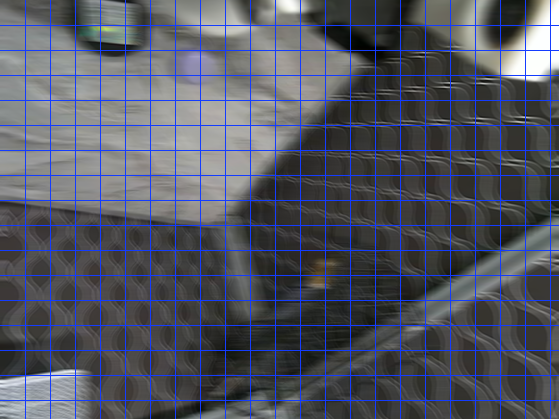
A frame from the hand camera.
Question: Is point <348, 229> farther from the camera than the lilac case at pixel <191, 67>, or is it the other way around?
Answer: point <348, 229>

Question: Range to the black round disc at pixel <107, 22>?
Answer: ~40.4 cm

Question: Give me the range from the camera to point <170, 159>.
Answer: ~64.5 cm

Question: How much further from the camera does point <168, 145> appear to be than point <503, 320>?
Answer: ~16.9 cm

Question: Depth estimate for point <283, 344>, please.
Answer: ~74.0 cm

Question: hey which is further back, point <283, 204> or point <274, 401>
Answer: point <283, 204>

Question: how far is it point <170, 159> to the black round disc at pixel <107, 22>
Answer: ~26.8 cm

